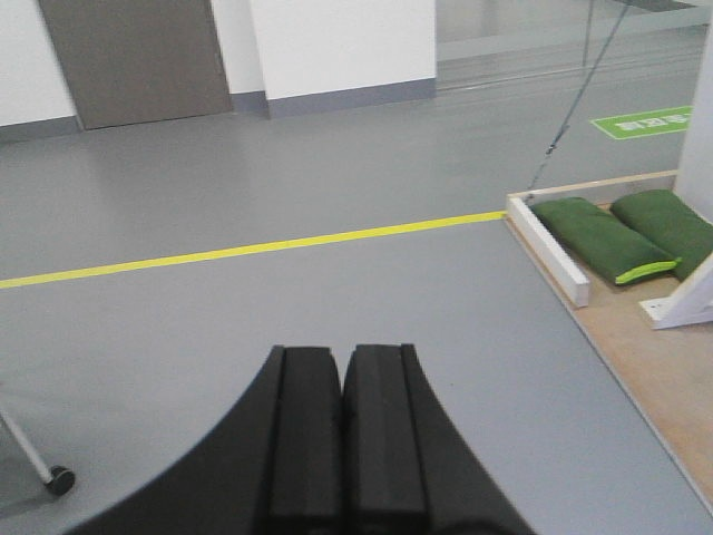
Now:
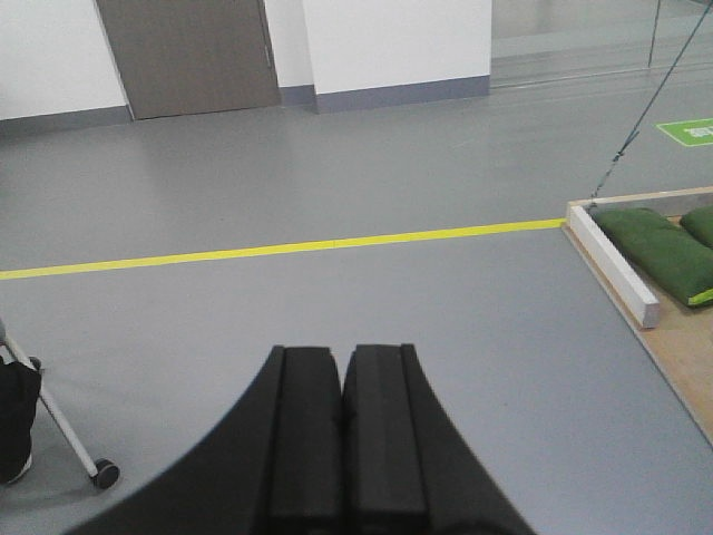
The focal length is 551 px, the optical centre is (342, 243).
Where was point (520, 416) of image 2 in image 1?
[465, 394]
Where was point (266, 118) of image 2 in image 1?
[218, 125]
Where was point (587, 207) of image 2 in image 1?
[525, 199]
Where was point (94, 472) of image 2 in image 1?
[49, 479]
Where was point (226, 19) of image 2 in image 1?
[174, 28]
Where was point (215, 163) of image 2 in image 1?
[167, 170]
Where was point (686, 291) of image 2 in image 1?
[614, 271]
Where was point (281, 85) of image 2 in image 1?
[232, 91]
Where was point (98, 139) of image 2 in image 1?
[46, 151]
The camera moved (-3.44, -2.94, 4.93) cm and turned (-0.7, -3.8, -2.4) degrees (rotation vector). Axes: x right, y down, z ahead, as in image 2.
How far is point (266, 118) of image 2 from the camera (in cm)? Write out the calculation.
Match in image 1: (218, 125)
Lens distortion: small
Without the rotation = (218, 125) rotated by (0.7, 3.8, 2.4) degrees = (261, 115)
Parallax in x = 261 − 266 = -5 px, too small to triangulate
Depth by eye ≈ 314.4 cm
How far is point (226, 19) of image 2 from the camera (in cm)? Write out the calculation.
Match in image 1: (174, 28)
Lens distortion: small
Without the rotation = (174, 28) rotated by (0.7, 3.8, 2.4) degrees = (222, 18)
Parallax in x = 222 − 226 = -4 px, too small to triangulate
Depth by eye ≈ 310.2 cm
